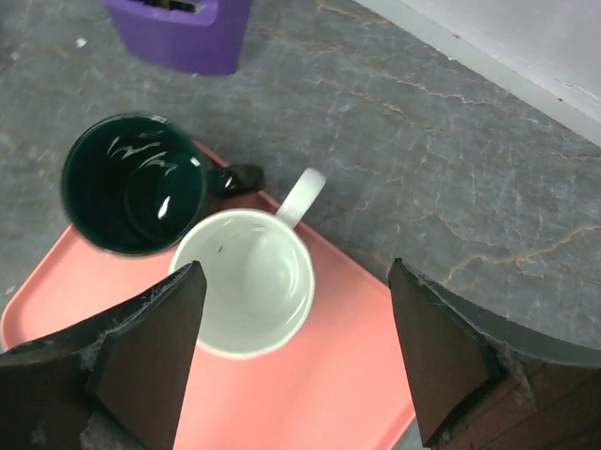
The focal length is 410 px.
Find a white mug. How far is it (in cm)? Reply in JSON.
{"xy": [249, 249], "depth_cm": 28.4}
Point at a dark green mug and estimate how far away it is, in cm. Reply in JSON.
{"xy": [143, 182], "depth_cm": 32.0}
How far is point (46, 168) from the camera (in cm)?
33.1
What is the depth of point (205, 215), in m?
0.260
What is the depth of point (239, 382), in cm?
32.7
